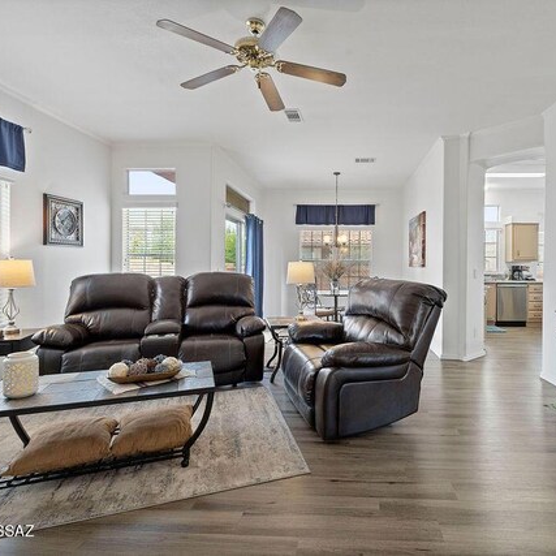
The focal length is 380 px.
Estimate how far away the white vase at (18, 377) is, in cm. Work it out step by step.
Edges: (20, 351), (20, 398)
True size ≈ 24.7 cm
Apparent size = 398 - 351 = 47 px
Distance = focal length · true size / apparent size = 380 · 24.7 / 47 = 199.7 cm
